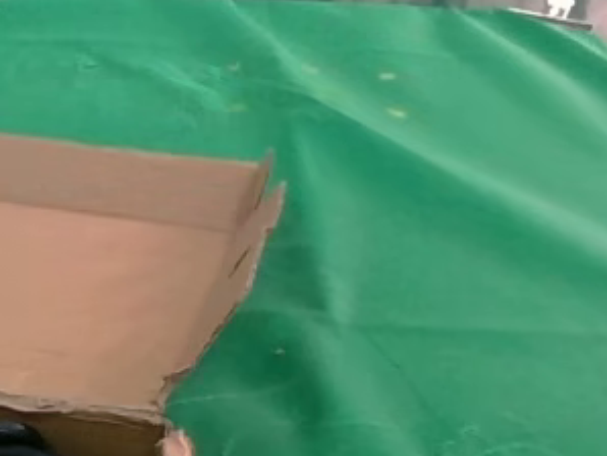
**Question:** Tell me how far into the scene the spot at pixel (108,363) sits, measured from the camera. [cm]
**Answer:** 28.7 centimetres.

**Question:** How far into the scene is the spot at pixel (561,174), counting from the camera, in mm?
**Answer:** 498 millimetres.

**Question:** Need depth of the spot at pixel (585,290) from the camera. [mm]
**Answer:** 408 millimetres.

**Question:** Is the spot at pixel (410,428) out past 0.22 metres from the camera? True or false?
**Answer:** True.

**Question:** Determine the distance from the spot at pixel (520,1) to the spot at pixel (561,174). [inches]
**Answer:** 89.0 inches.

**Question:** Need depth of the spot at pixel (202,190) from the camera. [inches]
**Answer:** 16.8 inches.

